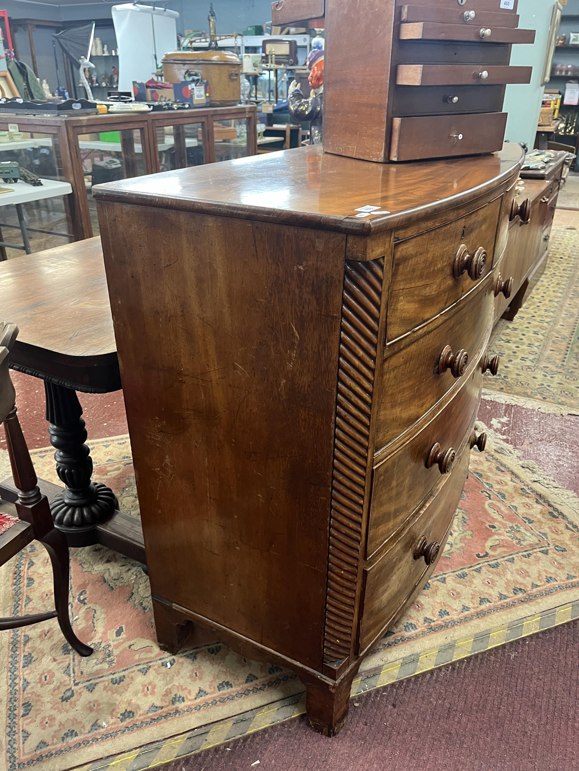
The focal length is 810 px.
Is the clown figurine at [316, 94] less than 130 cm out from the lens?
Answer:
no
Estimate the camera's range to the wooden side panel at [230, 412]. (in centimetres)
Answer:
162.4 cm
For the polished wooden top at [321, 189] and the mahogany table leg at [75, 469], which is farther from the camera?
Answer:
the mahogany table leg
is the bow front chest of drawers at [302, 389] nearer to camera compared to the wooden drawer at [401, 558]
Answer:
yes
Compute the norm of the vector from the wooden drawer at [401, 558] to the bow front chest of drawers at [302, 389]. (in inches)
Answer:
22.7 in
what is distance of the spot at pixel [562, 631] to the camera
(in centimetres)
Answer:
216.4 cm
